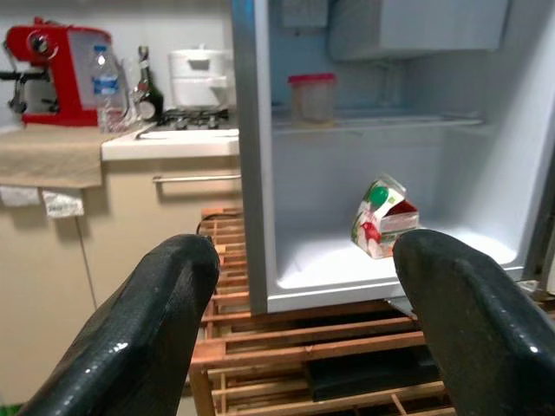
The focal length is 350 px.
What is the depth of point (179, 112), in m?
1.06
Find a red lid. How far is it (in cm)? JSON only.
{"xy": [312, 78], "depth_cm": 47.3}
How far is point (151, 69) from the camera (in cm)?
117.0
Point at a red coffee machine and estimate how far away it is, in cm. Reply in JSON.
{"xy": [43, 65], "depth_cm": 93.8}
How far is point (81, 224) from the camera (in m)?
0.82
